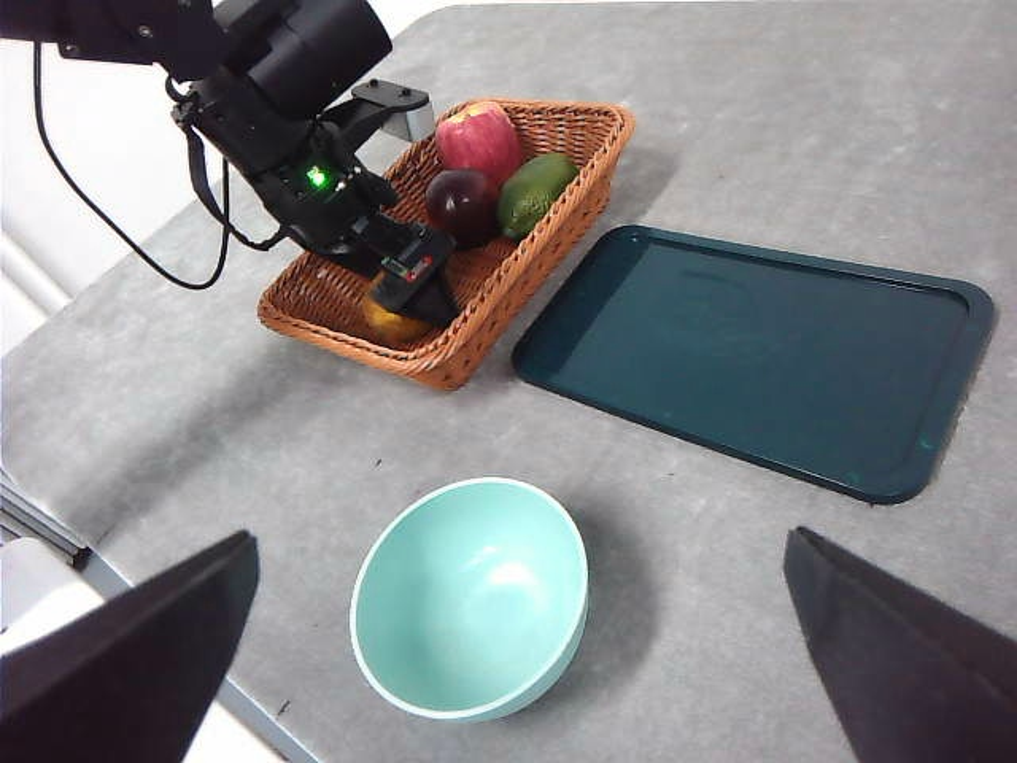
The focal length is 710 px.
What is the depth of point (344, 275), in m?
0.579
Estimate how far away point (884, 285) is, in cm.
45.2
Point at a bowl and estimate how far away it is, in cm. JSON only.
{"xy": [467, 611], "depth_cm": 38.4}
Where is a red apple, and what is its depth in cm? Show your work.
Pixel: (479, 139)
Opposite edges: (444, 166), (513, 131)
Size in the image = √((513 − 444)² + (166 − 131)²) = 77 px
Physical size ≈ 6.5 cm
Depth = focal length × physical size / size in the image = 710 × 6.5 / 77 = 59.9 cm
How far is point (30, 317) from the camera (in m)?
1.310
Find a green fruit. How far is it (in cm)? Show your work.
Pixel: (542, 178)
Opposite edges: (500, 227), (562, 154)
Size in the image = √((562 − 500)² + (227 − 154)²) = 96 px
Physical size ≈ 7.4 cm
Depth = focal length × physical size / size in the image = 710 × 7.4 / 96 = 54.7 cm
